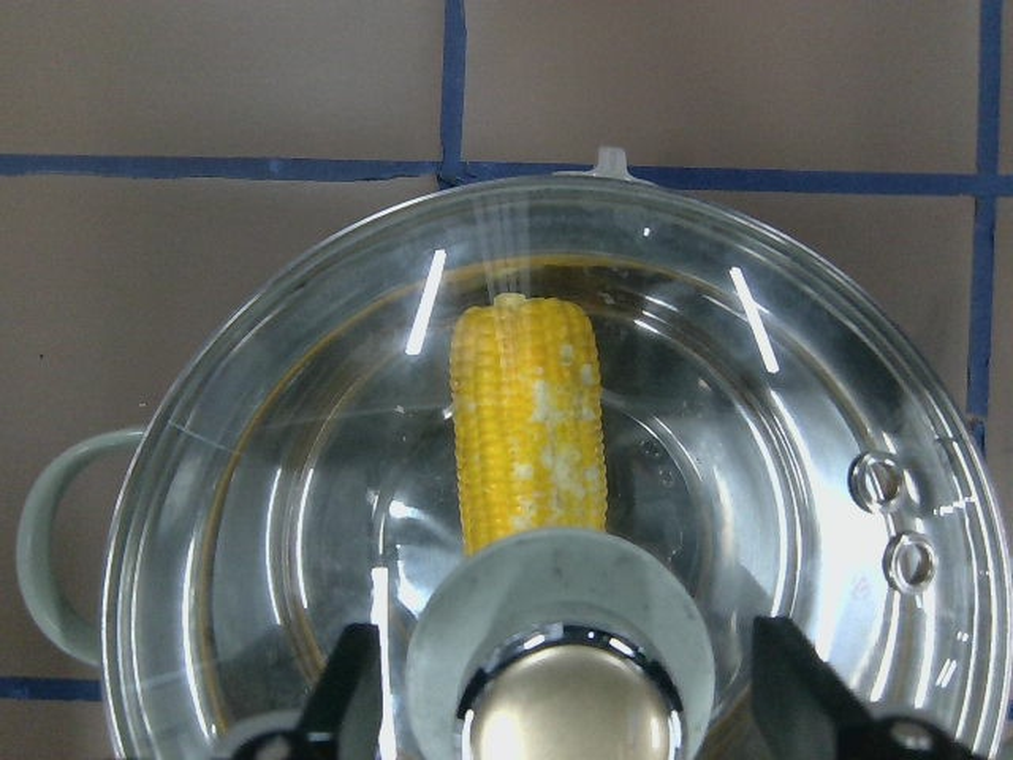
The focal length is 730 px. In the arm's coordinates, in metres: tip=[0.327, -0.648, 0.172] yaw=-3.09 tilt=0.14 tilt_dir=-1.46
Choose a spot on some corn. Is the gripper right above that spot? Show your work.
Corn: at (526, 379)
Where the gripper would land: (565, 650)
Gap right in the image ~ -0.007 m
Gap up in the image ~ 0.062 m
Image right, in the arm's axes = (cos(yaw), sin(yaw)) = (cos(-3.09), sin(-3.09)) = (-0.999, -0.052)
Image up, in the arm's axes = (-sin(yaw), cos(yaw)) = (0.052, -0.999)
Move = gap right * image right + gap up * image up = -0.007 * (-0.999, -0.052) + 0.062 * (0.052, -0.999) = (0.010, -0.062) m
Target = tip + move = (0.327, -0.648) + (0.010, -0.062) = (0.337, -0.710) m
Length of the move = sqrt(0.010**2 + (-0.062)**2) = 0.063 m
Lined up (within 0.02 m)? 0.063 >= 0.02, so no
